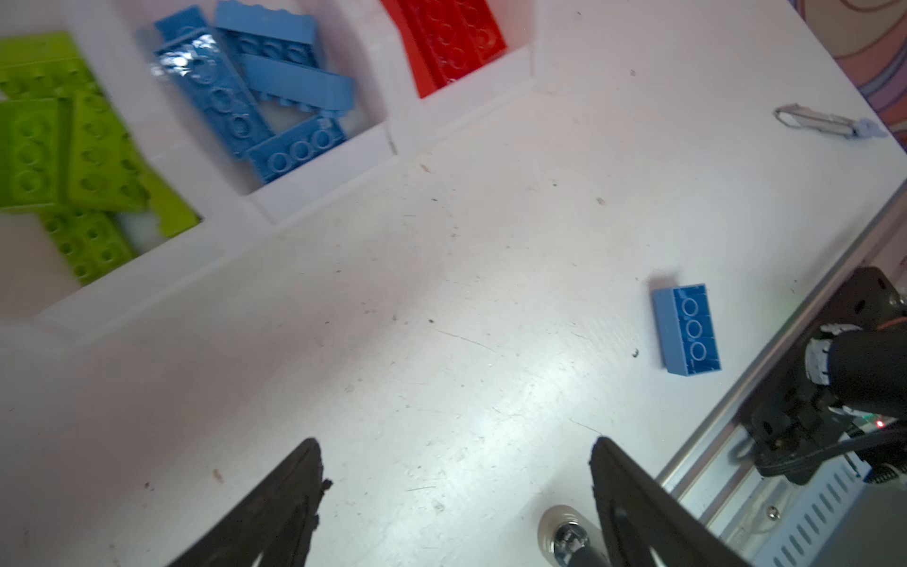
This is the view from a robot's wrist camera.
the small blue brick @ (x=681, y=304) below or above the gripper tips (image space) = above
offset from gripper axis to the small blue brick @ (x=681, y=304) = 0.179 metres to the right, 0.041 metres down
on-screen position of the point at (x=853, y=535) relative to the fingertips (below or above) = below
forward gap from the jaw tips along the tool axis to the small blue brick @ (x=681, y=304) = 0.150 metres
